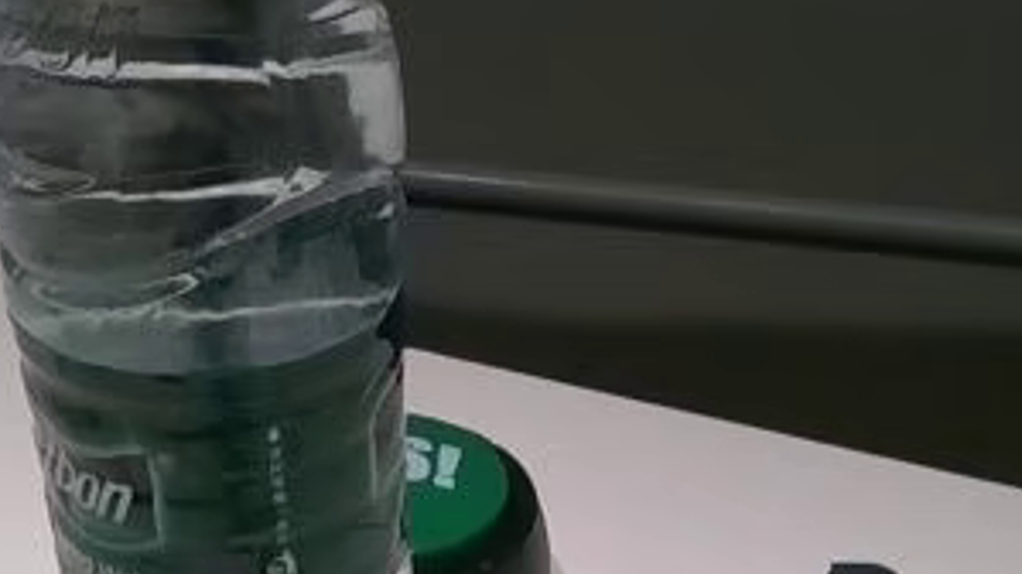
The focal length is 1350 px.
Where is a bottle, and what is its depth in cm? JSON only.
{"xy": [186, 49], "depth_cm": 17.4}
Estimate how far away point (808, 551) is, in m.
0.36
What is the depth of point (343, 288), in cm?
19.6
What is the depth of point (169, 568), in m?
0.21
